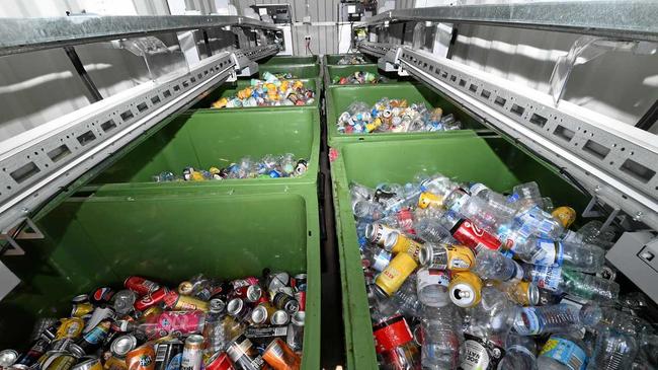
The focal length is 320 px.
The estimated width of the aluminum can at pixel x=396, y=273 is 51 mm.
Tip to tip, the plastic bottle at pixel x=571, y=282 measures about 224 mm.
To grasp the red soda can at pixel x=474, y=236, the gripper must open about 55 mm.
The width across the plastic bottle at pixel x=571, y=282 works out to 52 mm.
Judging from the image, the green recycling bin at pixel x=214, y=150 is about 999 mm long.
